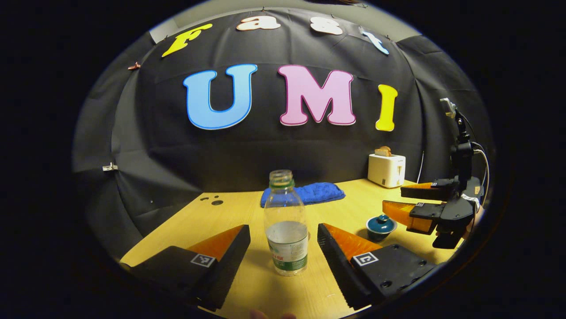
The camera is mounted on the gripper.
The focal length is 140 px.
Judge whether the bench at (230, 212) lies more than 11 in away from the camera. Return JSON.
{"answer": true}
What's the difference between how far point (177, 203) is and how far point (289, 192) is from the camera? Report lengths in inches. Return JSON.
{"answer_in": 16.1}
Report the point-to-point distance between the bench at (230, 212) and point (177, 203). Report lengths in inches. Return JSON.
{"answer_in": 15.7}
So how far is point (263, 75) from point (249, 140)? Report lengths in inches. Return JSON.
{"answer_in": 12.4}
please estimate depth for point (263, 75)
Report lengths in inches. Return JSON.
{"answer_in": 18.7}
